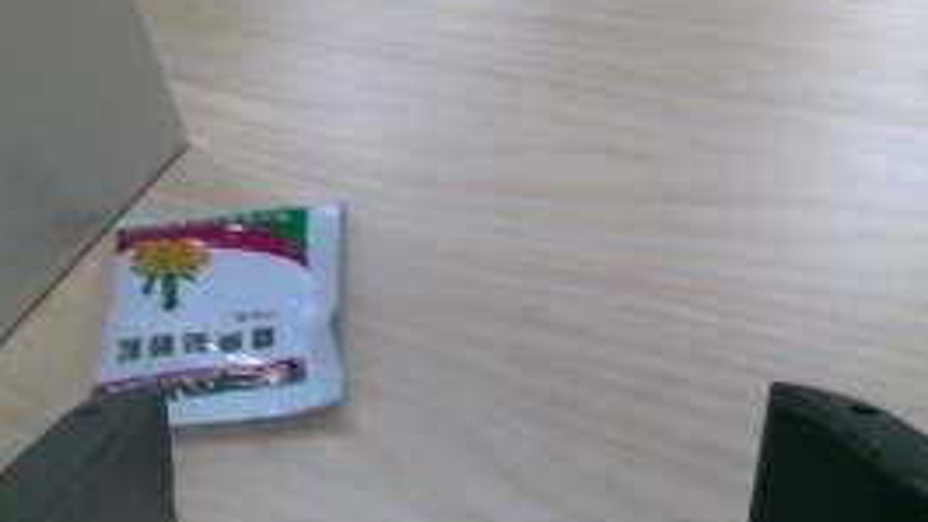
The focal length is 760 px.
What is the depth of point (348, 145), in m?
0.257
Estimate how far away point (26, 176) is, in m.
0.210
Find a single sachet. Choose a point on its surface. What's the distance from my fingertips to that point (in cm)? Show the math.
Where the fingertips would meet: at (454, 422), depth ≈ 11.2 cm
Single sachet: at (225, 317), depth ≈ 20.8 cm
Forward = object depth - fingertip depth = 20.8 - 11.2 = 9.6 cm
Right of the fingertips ≈ -5.5 cm
Down from the fingertips ≈ -2.3 cm
Distance = sqrt(forward^2 + right^2 + down^2) = sqrt(9.6^2 + (-5.5)^2 + (-2.3)^2) = 11.3 cm
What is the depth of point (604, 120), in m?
0.250
